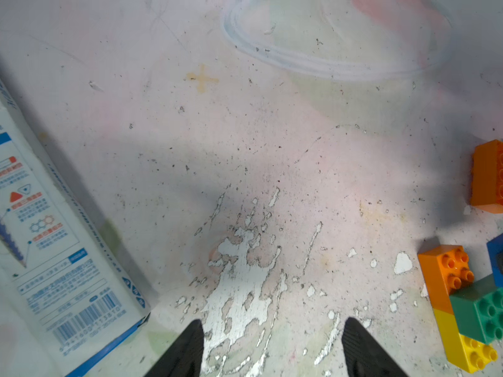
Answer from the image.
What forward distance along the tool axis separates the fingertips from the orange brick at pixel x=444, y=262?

Estimated 0.077m.

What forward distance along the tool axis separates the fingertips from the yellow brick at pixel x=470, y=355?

Estimated 0.042m.

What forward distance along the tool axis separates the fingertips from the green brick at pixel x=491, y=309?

Estimated 0.047m.

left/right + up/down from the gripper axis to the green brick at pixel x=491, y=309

Move the gripper 0.167m to the right and 0.053m down.

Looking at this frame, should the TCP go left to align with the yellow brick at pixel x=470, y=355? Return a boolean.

false

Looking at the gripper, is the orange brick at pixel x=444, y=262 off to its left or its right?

Right for the orange brick at pixel x=444, y=262.

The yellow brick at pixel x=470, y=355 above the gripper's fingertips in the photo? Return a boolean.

False.

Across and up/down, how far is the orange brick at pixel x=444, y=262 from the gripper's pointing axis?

Shift 0.146m to the right and 0.037m down.

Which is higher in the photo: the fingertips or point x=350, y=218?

In the photo, point x=350, y=218 appears higher than the fingertips.

